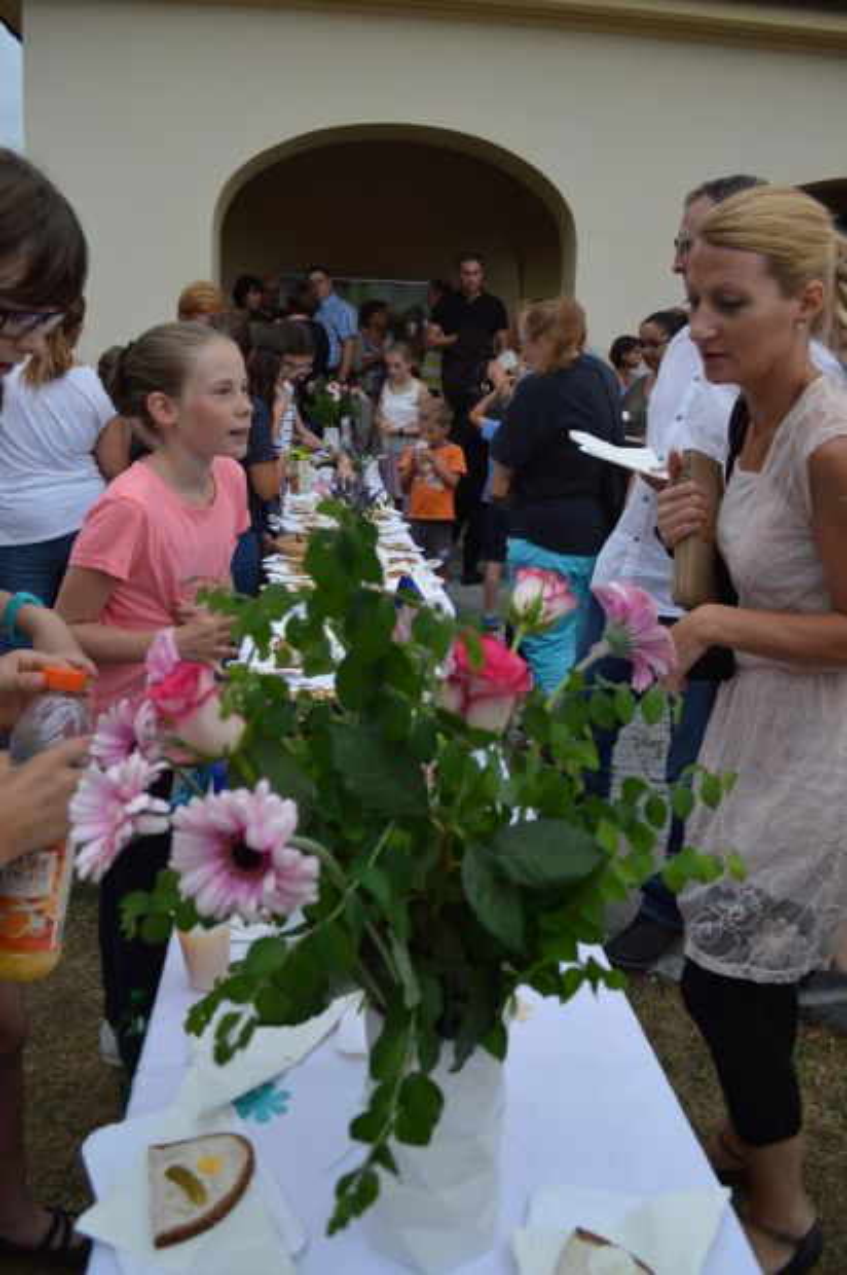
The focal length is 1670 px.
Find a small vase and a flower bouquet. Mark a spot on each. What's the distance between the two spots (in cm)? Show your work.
Small vase: at (447, 1175), depth ≈ 109.6 cm
Flower bouquet: at (387, 819), depth ≈ 101.4 cm
Offset across the image ≈ 24.4 cm
Depth offset = 109.6 − 101.4 = 8.2 cm
Total distance = √(offset across the image² + depth offset²) = √(24.4² + 8.2²) = 25.7 cm
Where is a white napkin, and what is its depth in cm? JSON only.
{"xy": [251, 1060], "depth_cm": 130.2}
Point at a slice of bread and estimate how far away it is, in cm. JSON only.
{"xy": [196, 1183], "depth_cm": 116.5}
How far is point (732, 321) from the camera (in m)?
1.490
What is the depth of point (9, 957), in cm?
128.5
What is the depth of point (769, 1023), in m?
1.583
